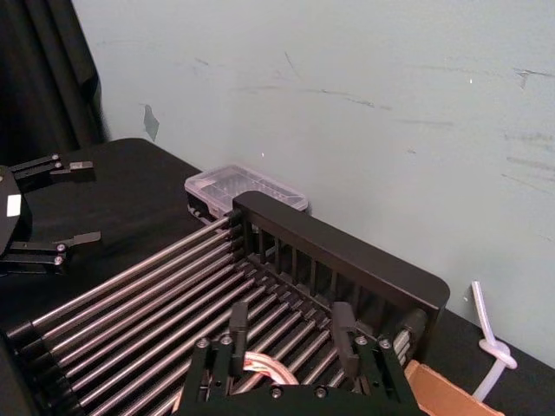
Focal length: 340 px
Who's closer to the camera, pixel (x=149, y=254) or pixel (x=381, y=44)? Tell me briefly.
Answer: Of pixel (x=149, y=254) and pixel (x=381, y=44), the one in front from the camera's view is pixel (x=381, y=44).
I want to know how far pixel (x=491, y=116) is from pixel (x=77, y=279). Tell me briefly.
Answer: The Euclidean distance from pixel (x=491, y=116) to pixel (x=77, y=279) measures 0.433 metres.
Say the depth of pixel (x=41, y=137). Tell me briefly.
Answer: Pixel (x=41, y=137) sits 0.867 metres from the camera.
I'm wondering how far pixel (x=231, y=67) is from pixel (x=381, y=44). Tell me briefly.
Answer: The distance from pixel (x=381, y=44) to pixel (x=231, y=67) is 0.228 metres.
